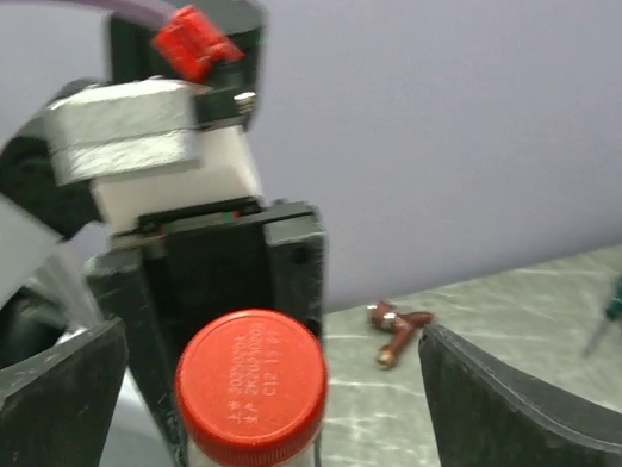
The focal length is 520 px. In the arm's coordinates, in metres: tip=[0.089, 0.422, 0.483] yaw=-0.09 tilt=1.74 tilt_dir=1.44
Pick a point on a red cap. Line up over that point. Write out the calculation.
Red cap: pixel (250, 372)
Where the gripper would land: (270, 334)
Error right in the image ≈ -0.002 m
Error up in the image ≈ -0.019 m
Image right, in the arm's axes = (cos(yaw), sin(yaw)) = (cos(-0.09), sin(-0.09)) = (0.996, -0.090)
Image up, in the arm's axes = (-sin(yaw), cos(yaw)) = (0.090, 0.996)
Move = error right × image right + error up × image up = -0.002 × (0.996, -0.090) + (-0.019) × (0.090, 0.996) = (-0.004, -0.019) m
Goal = tip + move = (0.089, 0.422) + (-0.004, -0.019) = (0.085, 0.403) m
Length of the move = √((-0.004)² + (-0.019)²) = 0.019 m
Lined up before moving (within 0.02 m)? 0.019 < 0.02, so yes
